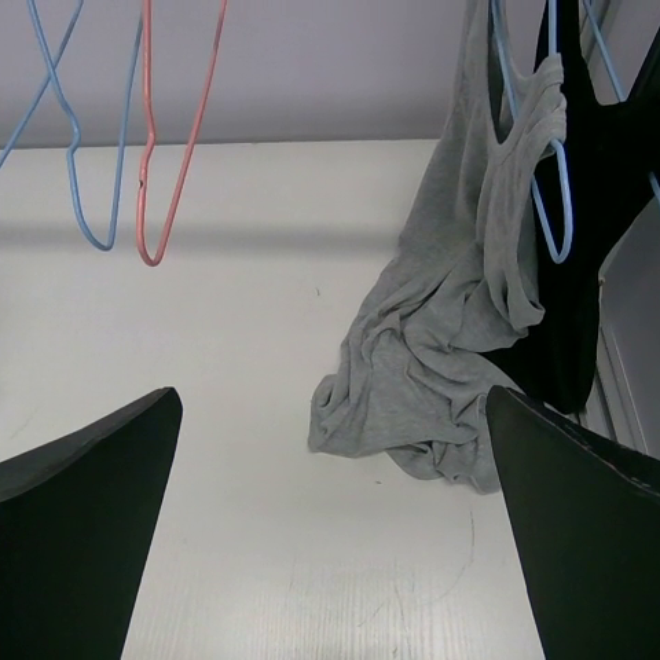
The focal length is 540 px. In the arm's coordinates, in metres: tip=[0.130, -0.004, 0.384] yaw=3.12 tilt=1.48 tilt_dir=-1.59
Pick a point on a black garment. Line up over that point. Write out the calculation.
Black garment: pixel (626, 140)
Spot straight below the gripper: (354, 604)
Offset right in the picture: about 0.166 m
Offset up in the picture: about 0.198 m
Picture right, in the arm's axes = (cos(yaw), sin(yaw)) = (cos(3.12), sin(3.12)) = (-1.000, 0.022)
Picture up, in the arm's axes = (-sin(yaw), cos(yaw)) = (-0.022, -1.000)
Move = offset right * picture right + offset up * picture up = 0.166 * (-1.000, 0.022) + 0.198 * (-0.022, -1.000) = (-0.170, -0.194) m
Target = tip + move = (0.130, -0.004) + (-0.170, -0.194) = (-0.040, -0.198) m
Length of the move = sqrt((-0.170)^2 + (-0.194)^2) = 0.258 m
Lined up to begin with (within 0.02 m)? 0.258 >= 0.02, so no
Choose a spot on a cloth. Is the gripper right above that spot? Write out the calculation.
Cloth: pixel (406, 395)
Spot straight below the gripper: (354, 604)
Offset right in the picture: about 0.056 m
Offset up in the picture: about 0.189 m
Picture right, in the arm's axes = (cos(yaw), sin(yaw)) = (cos(3.12), sin(3.12)) = (-1.000, 0.022)
Picture up, in the arm's axes = (-sin(yaw), cos(yaw)) = (-0.022, -1.000)
Move = offset right * picture right + offset up * picture up = 0.056 * (-1.000, 0.022) + 0.189 * (-0.022, -1.000) = (-0.060, -0.188) m
Target = tip + move = (0.130, -0.004) + (-0.060, -0.188) = (0.070, -0.192) m
Length of the move = sqrt((-0.060)^2 + (-0.188)^2) = 0.197 m
Lined up (within 0.02 m)? 0.197 >= 0.02, so no
